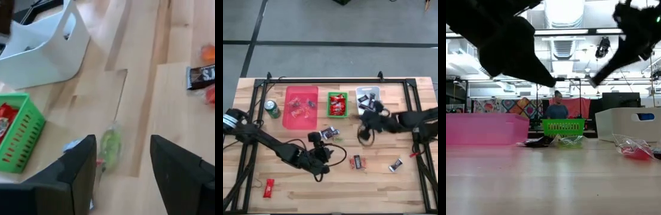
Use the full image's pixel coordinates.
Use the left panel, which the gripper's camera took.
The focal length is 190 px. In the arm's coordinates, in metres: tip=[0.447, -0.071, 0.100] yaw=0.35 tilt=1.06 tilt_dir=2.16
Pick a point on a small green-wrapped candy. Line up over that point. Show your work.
Small green-wrapped candy: at (109, 143)
Spot straight below the gripper: (159, 191)
Error right in the picture: about -0.051 m
Error up in the picture: about 0.060 m
Picture right, in the arm's axes = (cos(yaw), sin(yaw)) = (cos(0.35), sin(0.35)) = (0.939, 0.343)
Picture up, in the arm's axes = (-sin(yaw), cos(yaw)) = (-0.343, 0.939)
Move = error right * picture right + error up * picture up = -0.051 * (0.939, 0.343) + 0.060 * (-0.343, 0.939) = (-0.068, 0.039) m
Target = tip + move = (0.447, -0.071) + (-0.068, 0.039) = (0.379, -0.032) m
Distance to move = sqrt((-0.068)^2 + 0.039^2) = 0.078 m
Already lined up (within 0.02 m)? 0.078 >= 0.02, so no
